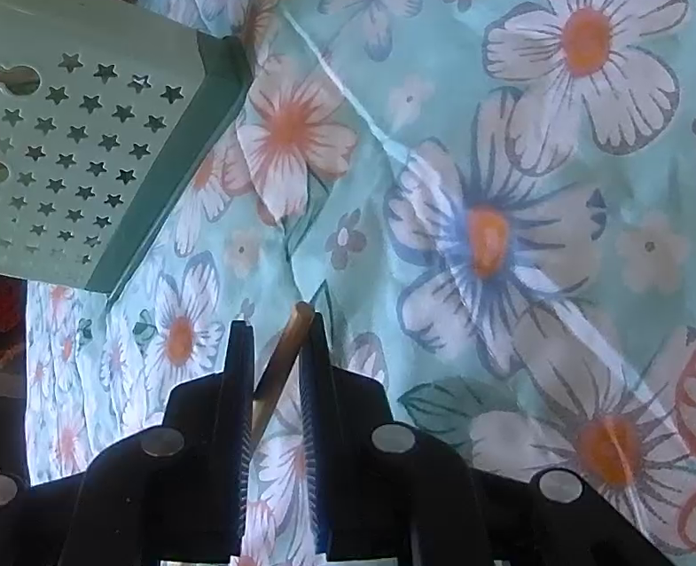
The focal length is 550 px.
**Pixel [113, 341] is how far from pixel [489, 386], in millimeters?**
Somewhere around 237 mm.

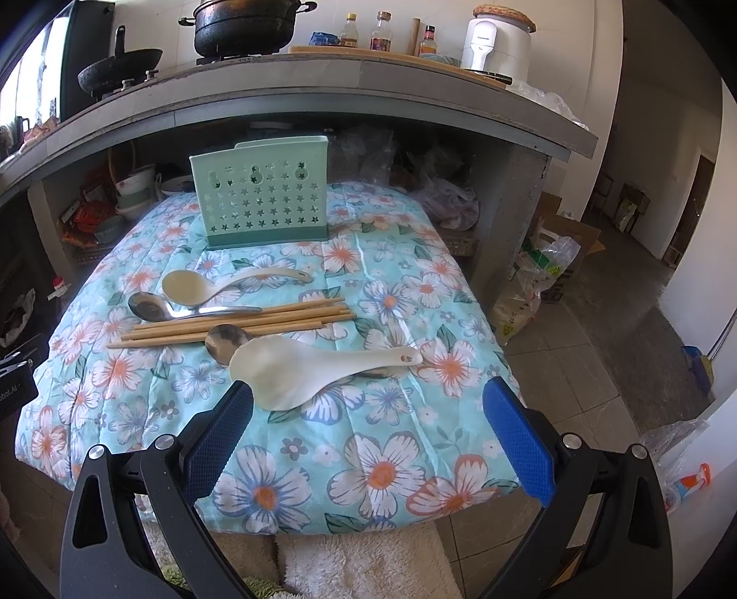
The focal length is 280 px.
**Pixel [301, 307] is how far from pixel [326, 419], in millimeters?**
Somewhere around 120 mm.

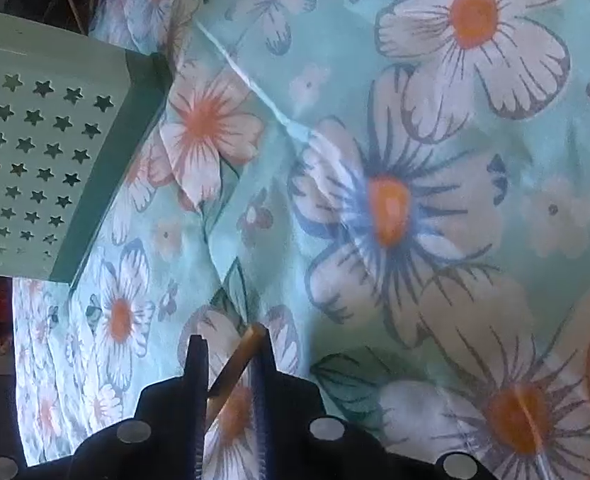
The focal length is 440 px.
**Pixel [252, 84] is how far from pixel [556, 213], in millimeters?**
Somewhere around 117 mm.

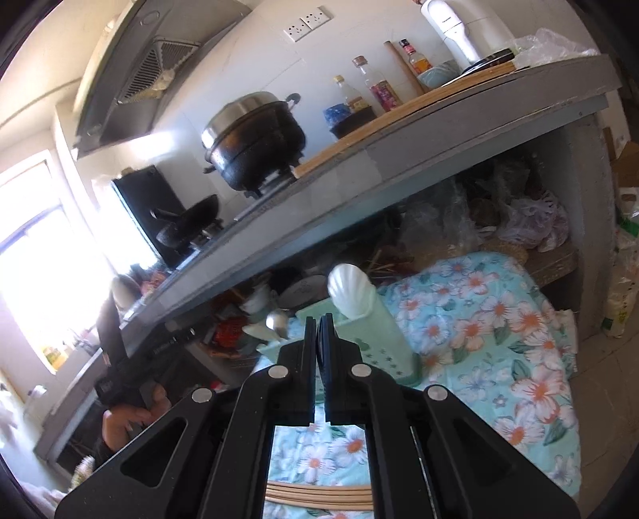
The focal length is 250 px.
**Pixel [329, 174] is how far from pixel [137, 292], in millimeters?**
Somewhere around 1429 mm.

